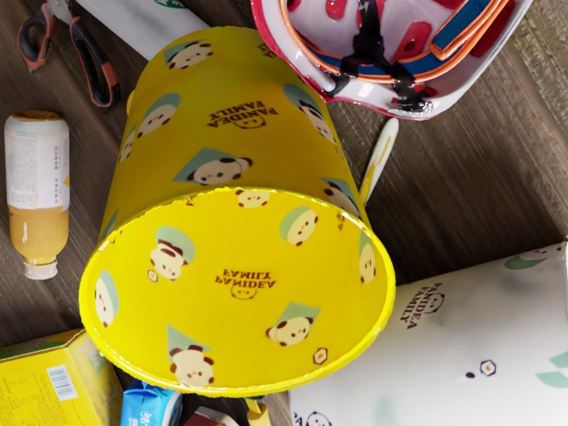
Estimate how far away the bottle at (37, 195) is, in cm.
83.2
